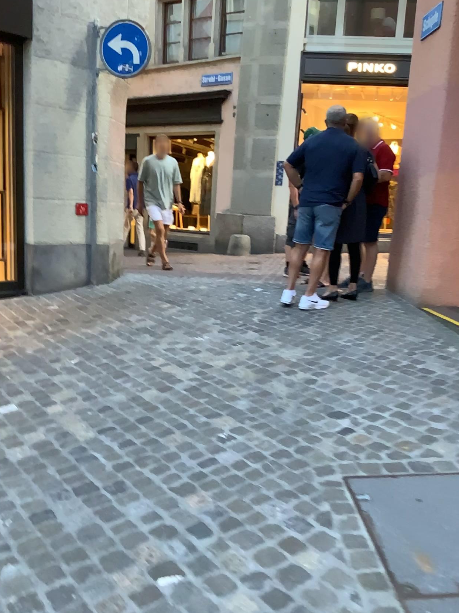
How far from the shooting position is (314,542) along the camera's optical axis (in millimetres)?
1975

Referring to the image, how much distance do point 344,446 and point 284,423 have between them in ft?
1.21

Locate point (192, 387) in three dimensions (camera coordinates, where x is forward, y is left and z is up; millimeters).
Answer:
(3485, 218, -480)

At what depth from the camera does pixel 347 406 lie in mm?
3103

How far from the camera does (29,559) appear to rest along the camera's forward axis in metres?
1.93

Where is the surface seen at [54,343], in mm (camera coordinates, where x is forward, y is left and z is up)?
(4541, 1350, -285)

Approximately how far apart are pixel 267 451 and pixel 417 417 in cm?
82

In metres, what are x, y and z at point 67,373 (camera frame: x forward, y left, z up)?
(3.84, 1.05, -0.44)

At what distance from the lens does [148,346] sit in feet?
14.3

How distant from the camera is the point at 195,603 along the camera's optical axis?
1698 mm

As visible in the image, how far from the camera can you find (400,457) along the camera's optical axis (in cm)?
255

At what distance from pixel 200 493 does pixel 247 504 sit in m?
0.20

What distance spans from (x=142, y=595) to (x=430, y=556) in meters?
0.91

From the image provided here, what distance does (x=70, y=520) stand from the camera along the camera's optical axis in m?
2.15

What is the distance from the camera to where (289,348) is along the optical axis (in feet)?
13.5

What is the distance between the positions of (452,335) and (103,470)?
2.88 m

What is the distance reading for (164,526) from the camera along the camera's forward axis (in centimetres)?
210
